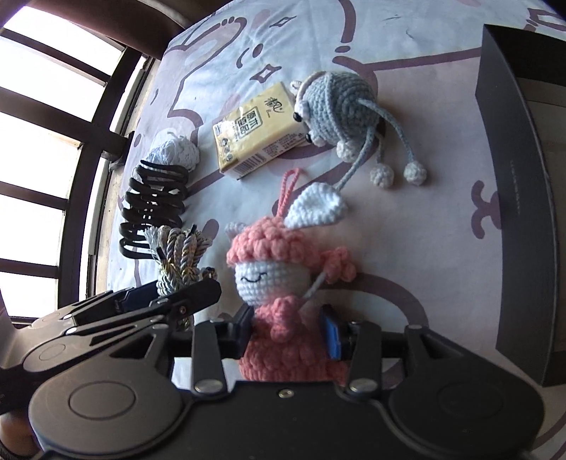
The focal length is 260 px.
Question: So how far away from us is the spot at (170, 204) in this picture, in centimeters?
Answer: 23.8

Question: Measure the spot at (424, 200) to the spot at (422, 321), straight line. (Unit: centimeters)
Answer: 7.4

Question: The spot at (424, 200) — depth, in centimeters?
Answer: 14.7

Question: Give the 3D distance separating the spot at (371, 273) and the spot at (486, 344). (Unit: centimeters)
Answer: 8.9

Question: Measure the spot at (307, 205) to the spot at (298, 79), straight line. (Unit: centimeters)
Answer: 15.1

